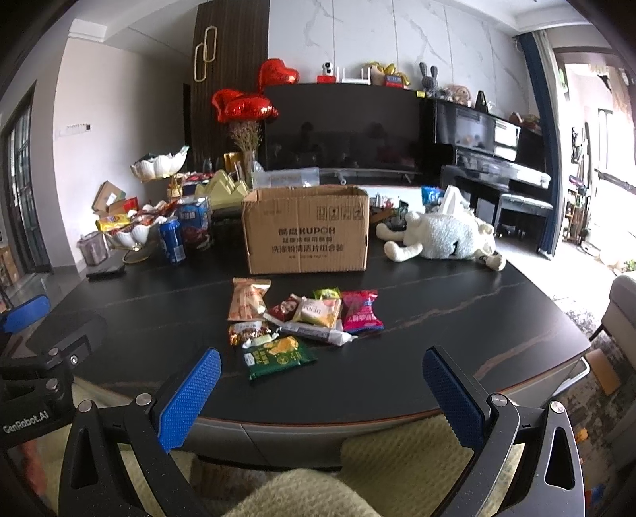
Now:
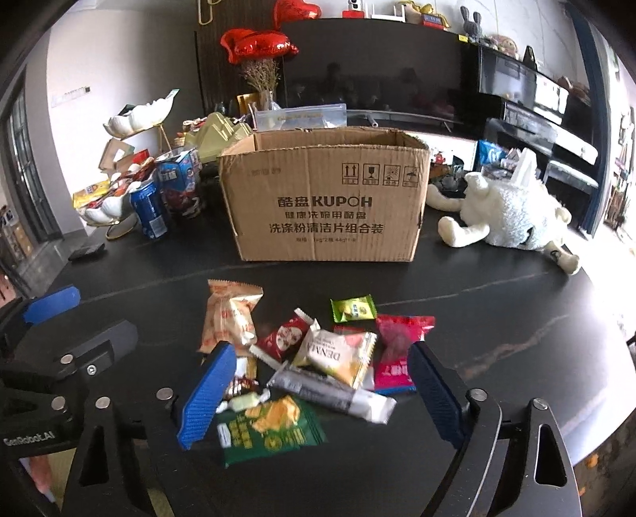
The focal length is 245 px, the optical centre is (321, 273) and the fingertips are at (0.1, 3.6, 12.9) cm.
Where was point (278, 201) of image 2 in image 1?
[278, 231]
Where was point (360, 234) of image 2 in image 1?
[329, 251]
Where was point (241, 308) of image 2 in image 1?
[257, 292]
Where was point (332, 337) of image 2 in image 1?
[315, 300]
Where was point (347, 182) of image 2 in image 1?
[320, 218]
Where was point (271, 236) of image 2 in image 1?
[272, 255]
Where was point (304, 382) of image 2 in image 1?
[300, 325]
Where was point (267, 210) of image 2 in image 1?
[271, 237]
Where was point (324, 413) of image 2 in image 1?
[313, 345]
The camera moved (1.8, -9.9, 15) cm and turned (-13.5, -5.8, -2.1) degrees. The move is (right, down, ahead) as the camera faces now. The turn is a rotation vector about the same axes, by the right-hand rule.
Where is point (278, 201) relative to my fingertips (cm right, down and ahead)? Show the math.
In image 1: (278, 231)
Lens distortion: small
Corrected for the turn = (278, 231) rotated by (13.5, 5.8, 2.1) degrees = (304, 168)
Disparity in y = 168 − 201 = -33 px
Pixels from centre = 168 − 273 = -105 px
Depth = (focal length × move down − pixels from centre × move ahead) ÷ disparity = (245 × (-9.9) − (-105) × 15) ÷ (-33) = (-2425.5 − (-1575)) ÷ (-33) = -850.5 ÷ (-33) = 25.8 cm
Right of the camera ≈ -4.8 cm
Down from the camera ≈ -7.9 cm
Offset = (right, down, depth) − fingertips = (-4.8, -7.9, 25.8) − (0.1, 3.6, 12.9) = (-4.9, -11.5, 12.9) cm
If I closed now, would that point be between the fingertips? no
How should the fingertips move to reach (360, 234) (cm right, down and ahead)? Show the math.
In image 1: (329, 251)
Lens distortion: small
Corrected for the turn = (329, 251) rotated by (13.5, 5.8, 2.1) degrees = (357, 191)
Disparity in y = 191 − 234 = -43 px
Pixels from centre = 191 − 273 = -82 px
Depth = (focal length × move down − pixels from centre × move ahead) ÷ disparity = (245 × (-9.9) − (-82) × 15) ÷ (-43) = (-2425.5 − (-1230)) ÷ (-43) = -1195.5 ÷ (-43) = 27.8 cm
Right of the camera ≈ 4.5 cm
Down from the camera ≈ -4.6 cm
Offset = (right, down, depth) − fingertips = (4.5, -4.6, 27.8) − (0.1, 3.6, 12.9) = (4.4, -8.2, 14.9) cm
If I closed now, would that point be between the fingertips? no
